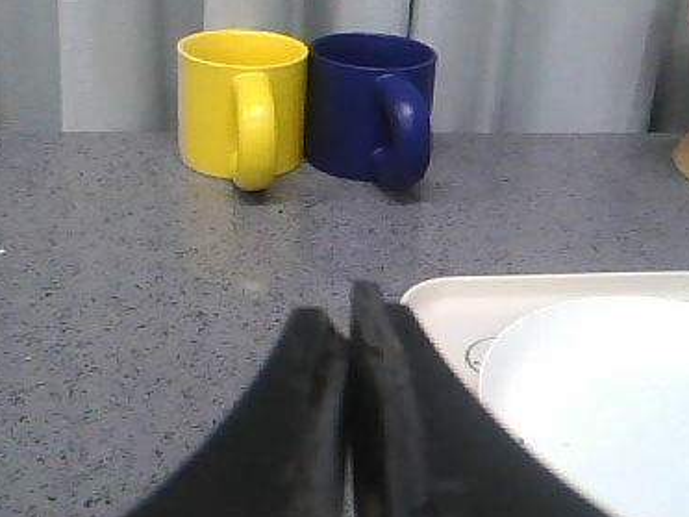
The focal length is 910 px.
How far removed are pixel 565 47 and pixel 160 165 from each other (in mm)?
320

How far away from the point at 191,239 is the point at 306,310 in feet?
1.402

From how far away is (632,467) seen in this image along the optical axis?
0.381 m

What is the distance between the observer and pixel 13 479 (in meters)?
0.361

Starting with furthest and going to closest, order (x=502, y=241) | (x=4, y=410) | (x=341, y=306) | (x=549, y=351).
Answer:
(x=502, y=241), (x=341, y=306), (x=549, y=351), (x=4, y=410)

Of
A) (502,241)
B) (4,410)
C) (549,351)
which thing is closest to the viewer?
(4,410)

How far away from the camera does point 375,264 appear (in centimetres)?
52.0

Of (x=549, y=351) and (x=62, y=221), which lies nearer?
(x=549, y=351)

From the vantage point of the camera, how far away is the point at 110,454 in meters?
0.375

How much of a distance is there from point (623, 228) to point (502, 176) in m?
0.098

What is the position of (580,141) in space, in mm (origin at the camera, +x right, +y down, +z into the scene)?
(185, -91, 707)

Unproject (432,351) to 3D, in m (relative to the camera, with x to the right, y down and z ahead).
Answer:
(0.010, 0.010, 0.105)

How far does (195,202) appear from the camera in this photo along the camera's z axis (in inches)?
22.78

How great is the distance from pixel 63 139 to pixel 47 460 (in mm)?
343

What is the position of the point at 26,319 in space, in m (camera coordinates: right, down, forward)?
(-0.156, 0.029, 0.454)

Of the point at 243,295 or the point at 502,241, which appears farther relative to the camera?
the point at 502,241

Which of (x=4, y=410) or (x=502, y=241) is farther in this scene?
(x=502, y=241)

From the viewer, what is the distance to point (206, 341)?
0.447 metres

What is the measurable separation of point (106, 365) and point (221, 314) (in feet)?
0.218

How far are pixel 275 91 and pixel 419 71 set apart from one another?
96mm

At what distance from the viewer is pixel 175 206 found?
1.876 ft

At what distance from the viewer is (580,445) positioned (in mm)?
392

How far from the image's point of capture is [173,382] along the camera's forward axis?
417mm
